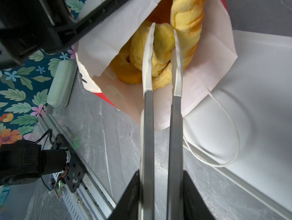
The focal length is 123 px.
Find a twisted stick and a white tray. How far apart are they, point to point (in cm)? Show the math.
Twisted stick: at (187, 16), depth ≈ 12.9 cm
White tray: at (280, 95), depth ≈ 18.7 cm
Difference across the image ≈ 17.0 cm
Depth difference = 18.7 − 12.9 = 5.8 cm
Total distance = √(difference across the image² + depth difference²) = √(17.0² + 5.8²) = 18.0 cm
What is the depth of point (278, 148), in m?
0.18
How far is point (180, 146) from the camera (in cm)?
8.7
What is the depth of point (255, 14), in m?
0.23
